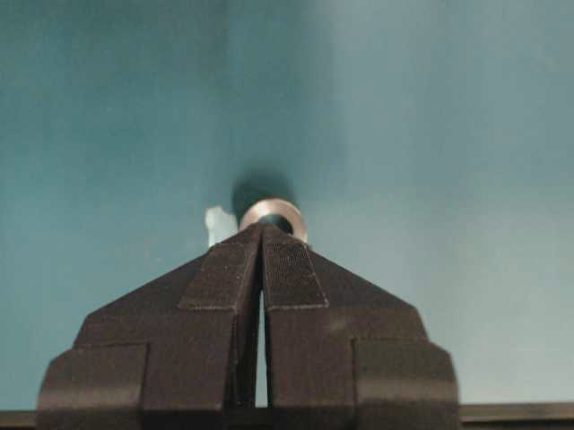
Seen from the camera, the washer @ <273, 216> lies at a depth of 21.7 cm.
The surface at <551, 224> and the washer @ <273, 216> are 11.3 cm apart.
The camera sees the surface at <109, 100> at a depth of 21.6 cm.
